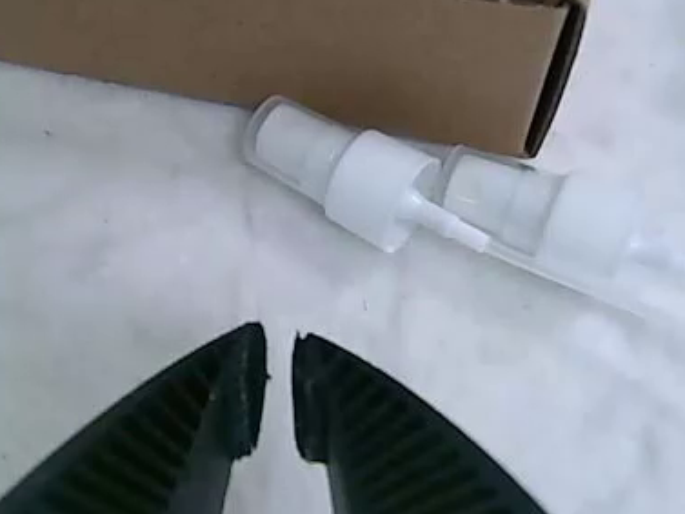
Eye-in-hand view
Compute the depth of the spot at column 406, row 29 in camera coordinates. Tell me briefly. Answer: Its depth is about 16.8 centimetres.
Between the spot at column 69, row 124 and the spot at column 676, row 407, how far is it? Tell me briefly. Answer: ~15.9 centimetres
How far from the spot at column 384, row 398 is the spot at column 349, row 39? Tell me briefly. Answer: The distance is about 8.9 centimetres.
Out of the spot at column 384, row 398 and the spot at column 522, row 360, which one is the farther away? Tell me briefly. Answer: The spot at column 522, row 360 is more distant.
I'd like the distance from the camera to the spot at column 676, row 407. Tell me briefly. Answer: 17.8 centimetres.
depth of the spot at column 349, row 39
Tell me briefly. Answer: That's 17.5 centimetres.
What's the 3D distance the spot at column 522, row 360 to the spot at column 406, row 29? Tell me briefly. Answer: Around 7.6 centimetres, point to point.
Check: the spot at column 466, row 454 nearer than 5 centimetres to camera? Answer: Nope
